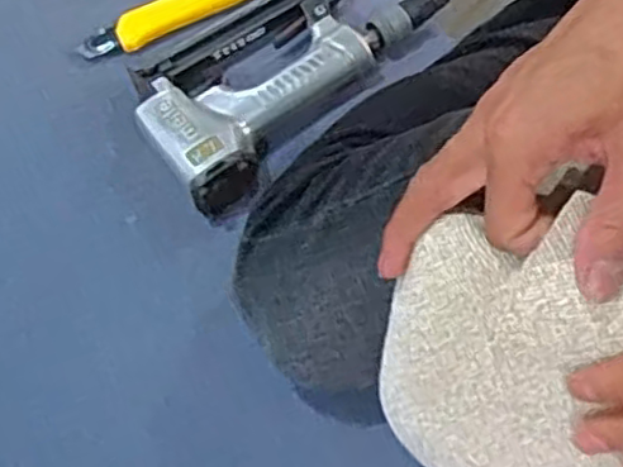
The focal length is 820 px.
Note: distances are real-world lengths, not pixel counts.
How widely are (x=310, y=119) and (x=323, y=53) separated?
5.0 centimetres

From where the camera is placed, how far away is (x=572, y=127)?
0.297 meters

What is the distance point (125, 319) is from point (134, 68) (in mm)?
189

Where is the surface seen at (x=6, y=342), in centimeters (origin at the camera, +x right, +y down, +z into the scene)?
(-20.4, 7.2, 58.0)

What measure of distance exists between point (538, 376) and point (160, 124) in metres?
0.329

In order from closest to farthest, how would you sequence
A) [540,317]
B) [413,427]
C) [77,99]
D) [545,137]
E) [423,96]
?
[545,137] < [540,317] < [413,427] < [423,96] < [77,99]

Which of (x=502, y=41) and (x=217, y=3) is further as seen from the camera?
(x=217, y=3)

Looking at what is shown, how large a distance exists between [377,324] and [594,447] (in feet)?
0.420

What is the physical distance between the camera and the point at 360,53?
0.607 metres

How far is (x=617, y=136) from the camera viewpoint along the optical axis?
0.297 meters

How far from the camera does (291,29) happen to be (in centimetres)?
63.3

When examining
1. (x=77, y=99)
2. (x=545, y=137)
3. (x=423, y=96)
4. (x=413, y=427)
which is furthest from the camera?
(x=77, y=99)

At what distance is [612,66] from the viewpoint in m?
0.292

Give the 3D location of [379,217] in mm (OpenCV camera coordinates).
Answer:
(37, -9, 442)

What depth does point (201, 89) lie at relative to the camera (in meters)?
0.626

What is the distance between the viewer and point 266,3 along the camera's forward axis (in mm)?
636

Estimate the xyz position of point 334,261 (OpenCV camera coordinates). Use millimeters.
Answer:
(13, 15, 444)

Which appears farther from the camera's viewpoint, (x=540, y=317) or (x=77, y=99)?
(x=77, y=99)

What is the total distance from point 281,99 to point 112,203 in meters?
0.143

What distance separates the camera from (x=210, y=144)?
55.8cm

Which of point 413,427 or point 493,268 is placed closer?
point 493,268

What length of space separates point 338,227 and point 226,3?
288 millimetres

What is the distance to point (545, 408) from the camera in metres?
0.375
